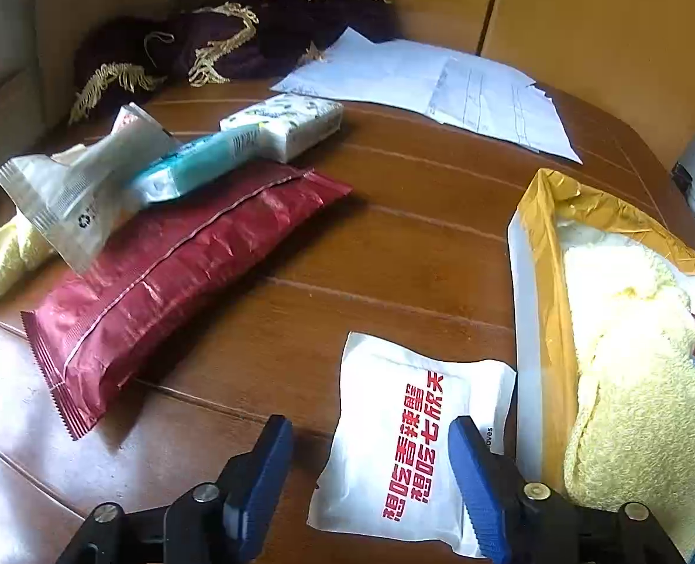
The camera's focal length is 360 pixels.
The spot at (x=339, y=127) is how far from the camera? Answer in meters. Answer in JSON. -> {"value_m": 0.248}
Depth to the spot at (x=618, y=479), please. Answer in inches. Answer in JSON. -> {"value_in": 2.3}
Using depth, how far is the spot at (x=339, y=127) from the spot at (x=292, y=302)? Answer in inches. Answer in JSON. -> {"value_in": 6.0}
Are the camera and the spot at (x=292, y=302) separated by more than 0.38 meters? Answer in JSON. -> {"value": false}
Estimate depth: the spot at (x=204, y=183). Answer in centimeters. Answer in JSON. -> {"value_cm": 16.3}
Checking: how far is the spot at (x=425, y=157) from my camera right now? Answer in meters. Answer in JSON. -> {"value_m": 0.238}
